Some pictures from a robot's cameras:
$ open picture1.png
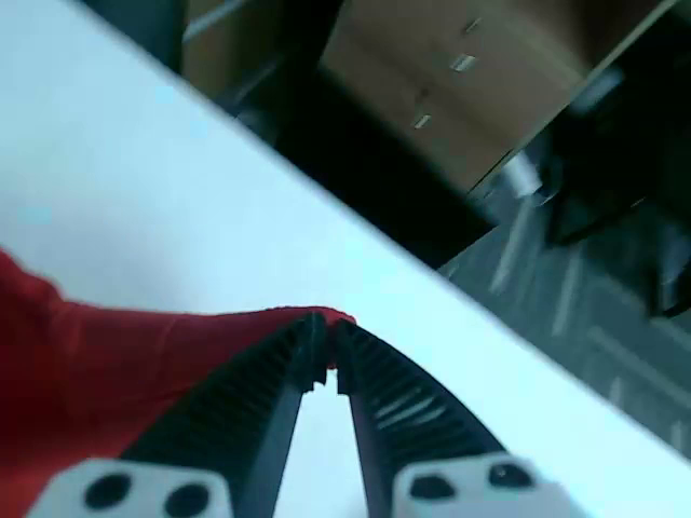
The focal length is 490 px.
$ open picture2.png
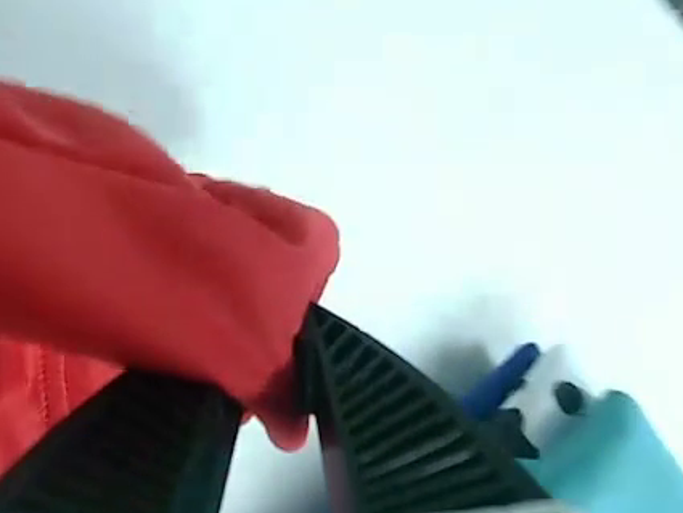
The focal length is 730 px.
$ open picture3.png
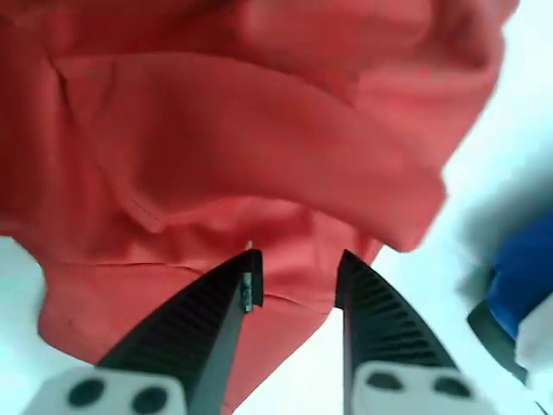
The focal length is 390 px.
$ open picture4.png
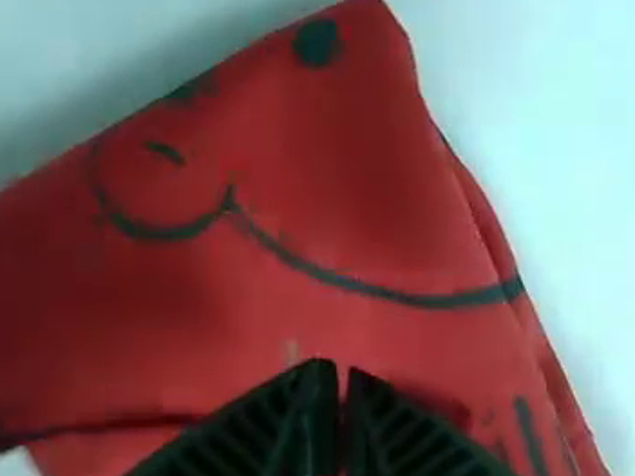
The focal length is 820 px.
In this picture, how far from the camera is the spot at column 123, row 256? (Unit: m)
0.15
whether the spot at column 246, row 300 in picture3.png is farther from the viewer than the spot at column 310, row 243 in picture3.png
nope
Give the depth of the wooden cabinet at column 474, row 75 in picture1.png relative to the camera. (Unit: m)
1.29
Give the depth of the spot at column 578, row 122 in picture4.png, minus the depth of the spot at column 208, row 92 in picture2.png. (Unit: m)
-0.06
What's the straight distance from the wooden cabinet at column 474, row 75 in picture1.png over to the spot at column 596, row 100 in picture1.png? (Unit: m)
0.75
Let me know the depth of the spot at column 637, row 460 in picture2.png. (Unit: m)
0.22
